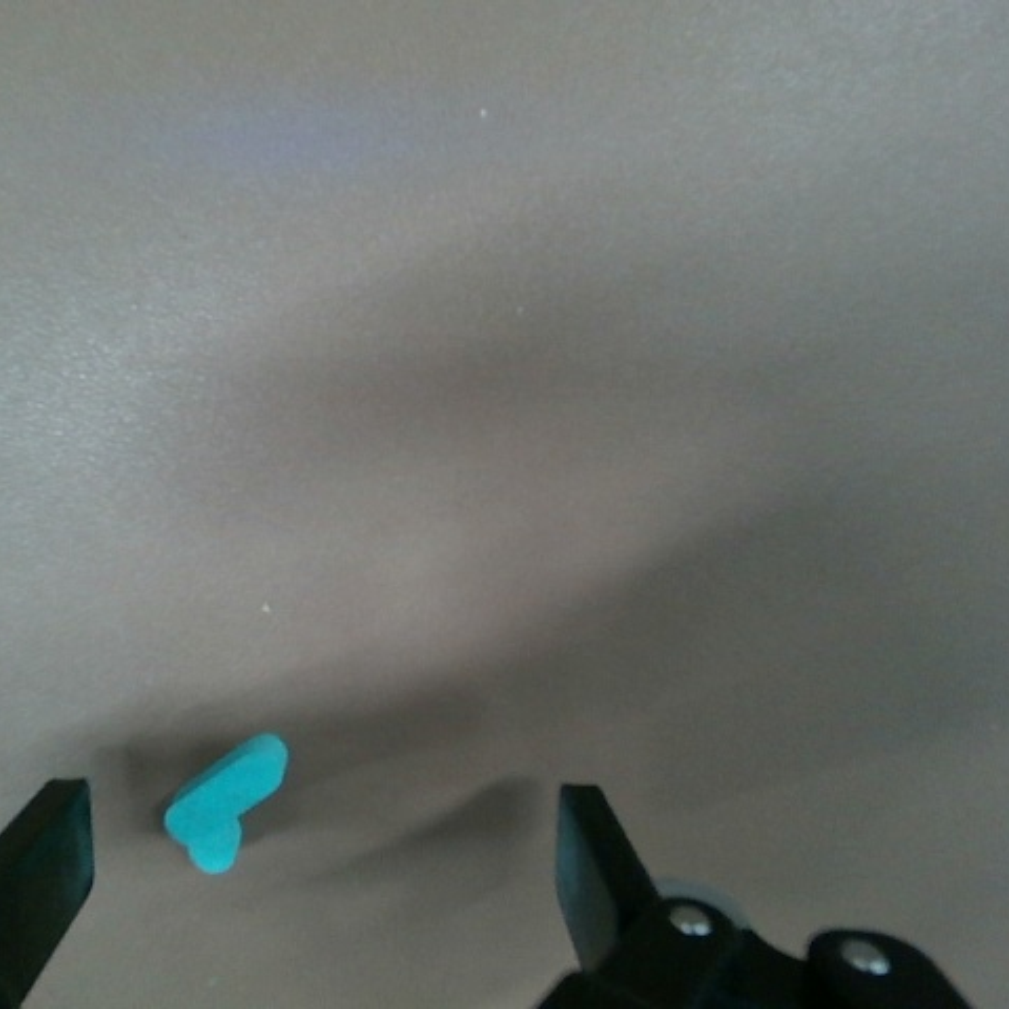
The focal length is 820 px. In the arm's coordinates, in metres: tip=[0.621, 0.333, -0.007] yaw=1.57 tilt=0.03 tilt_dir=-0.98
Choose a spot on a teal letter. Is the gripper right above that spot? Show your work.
Teal letter: at (228, 799)
Going straight down, the gripper lands at: (332, 803)
Gap right in the picture ≈ -0.018 m
Gap up in the picture ≈ 0.008 m
Picture right, in the arm's axes = (cos(yaw), sin(yaw)) = (cos(1.57), sin(1.57)) = (0.001, 1.000)
Picture up, in the arm's axes = (-sin(yaw), cos(yaw)) = (-1.000, 0.001)
Move = gap right × picture right + gap up × picture up = -0.018 × (0.001, 1.000) + 0.008 × (-1.000, 0.001) = (-0.008, -0.018) m
Target = tip + move = (0.621, 0.333) + (-0.008, -0.018) = (0.613, 0.315) m
Distance to move = √((-0.008)² + (-0.018)²) = 0.01970 m
Lined up (within 0.02 m)? 0.01970 < 0.02, so yes
